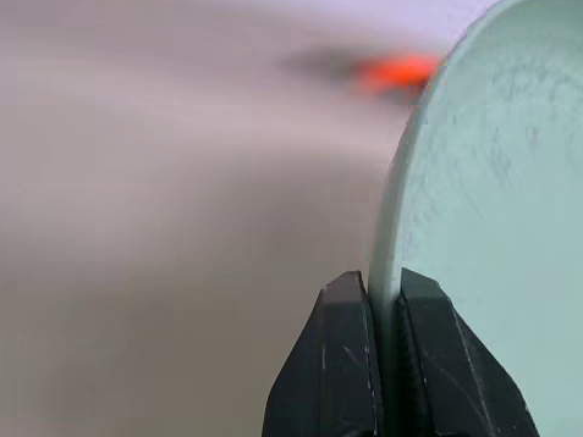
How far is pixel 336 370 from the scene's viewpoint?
0.066m

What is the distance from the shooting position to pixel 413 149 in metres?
0.093

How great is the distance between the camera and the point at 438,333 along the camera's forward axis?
0.230 ft

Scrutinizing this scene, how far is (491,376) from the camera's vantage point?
65mm

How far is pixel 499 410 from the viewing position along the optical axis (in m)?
0.061

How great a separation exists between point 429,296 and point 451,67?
71 millimetres

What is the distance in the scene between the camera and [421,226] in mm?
115

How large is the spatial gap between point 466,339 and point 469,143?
7.4 cm

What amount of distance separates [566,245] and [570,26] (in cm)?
6.9

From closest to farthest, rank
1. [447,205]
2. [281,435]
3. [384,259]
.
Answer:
[281,435], [384,259], [447,205]

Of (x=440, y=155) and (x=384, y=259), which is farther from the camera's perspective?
(x=440, y=155)

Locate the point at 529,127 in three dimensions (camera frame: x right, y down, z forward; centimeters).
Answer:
(7.3, -2.8, 14.3)

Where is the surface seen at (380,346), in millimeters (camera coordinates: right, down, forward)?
(15, 22, 80)

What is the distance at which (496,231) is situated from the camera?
0.422ft

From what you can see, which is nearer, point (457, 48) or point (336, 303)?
point (336, 303)

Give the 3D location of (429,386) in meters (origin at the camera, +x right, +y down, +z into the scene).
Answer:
(0.019, 0.023, 0.063)

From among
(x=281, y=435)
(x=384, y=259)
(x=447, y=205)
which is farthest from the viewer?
(x=447, y=205)

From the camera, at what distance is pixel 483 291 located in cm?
12.2

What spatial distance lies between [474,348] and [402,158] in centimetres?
4.0

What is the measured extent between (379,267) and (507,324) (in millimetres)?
61

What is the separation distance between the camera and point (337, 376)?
0.065 m

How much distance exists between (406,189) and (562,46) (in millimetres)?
103

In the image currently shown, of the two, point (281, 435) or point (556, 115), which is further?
point (556, 115)
